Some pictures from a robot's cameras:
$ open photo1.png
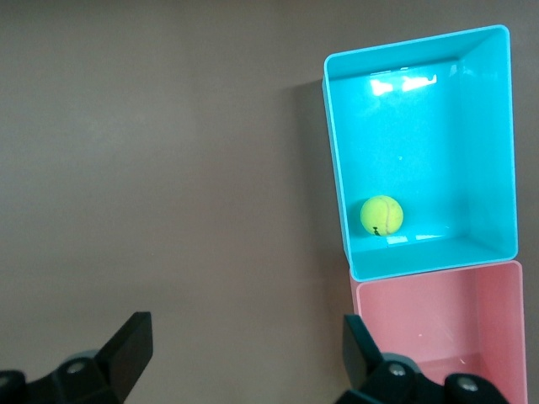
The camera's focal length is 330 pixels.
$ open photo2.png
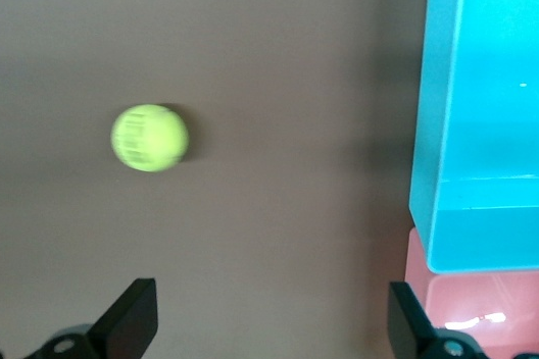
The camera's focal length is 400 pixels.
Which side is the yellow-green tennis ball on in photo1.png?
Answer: right
